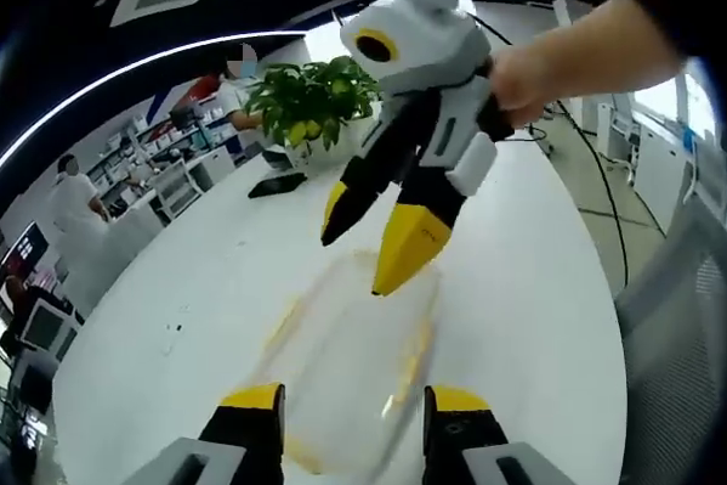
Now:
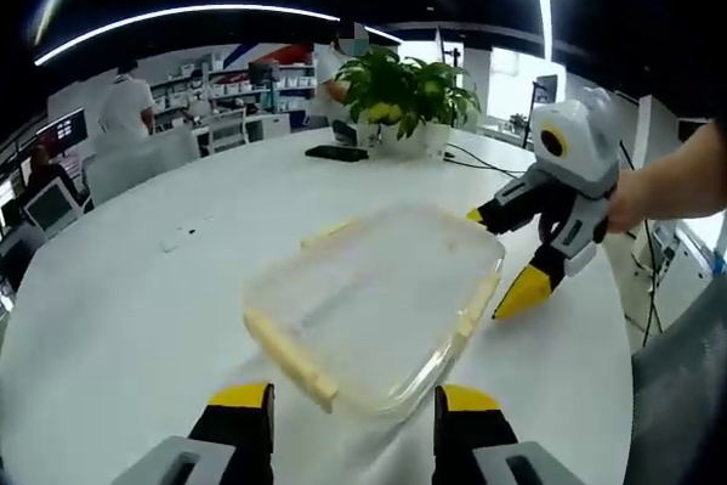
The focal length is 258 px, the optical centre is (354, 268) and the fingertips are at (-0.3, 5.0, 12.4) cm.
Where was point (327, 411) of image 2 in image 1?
[318, 473]
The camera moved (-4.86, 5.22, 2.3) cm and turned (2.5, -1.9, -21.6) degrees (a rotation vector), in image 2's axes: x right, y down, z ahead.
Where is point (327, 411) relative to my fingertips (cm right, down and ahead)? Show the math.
Same point in image 1: (318, 473)
Lens distortion: too large to triangulate
Estimated depth ≈ 10.6 cm
Right of the camera ≈ -1.2 cm
Down from the camera ≈ 6.7 cm
From the fingertips = (right, down, depth) - fingertips = (-1.2, 6.7, 10.6) - (-0.3, 5.0, 12.4) = (-0.9, 1.7, -1.8) cm
Would closing now pinch that exact spot? maybe
